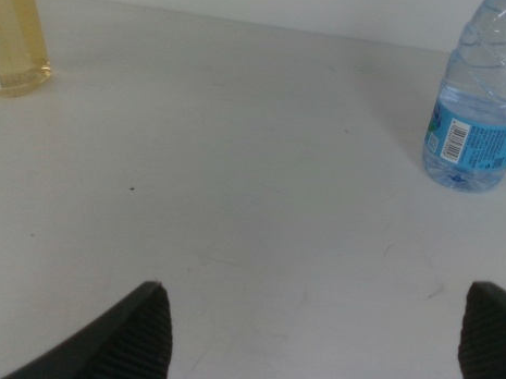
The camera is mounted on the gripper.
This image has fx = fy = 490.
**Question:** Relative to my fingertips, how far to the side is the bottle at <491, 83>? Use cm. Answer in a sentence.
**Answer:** The sideways correction needed to align the end effector with the bottle at <491, 83> is 12.2 cm right.

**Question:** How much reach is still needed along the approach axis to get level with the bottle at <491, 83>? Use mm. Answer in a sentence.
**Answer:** The bottle at <491, 83> lies ahead of the gripper tips, along the gripper axis, by 226 mm.

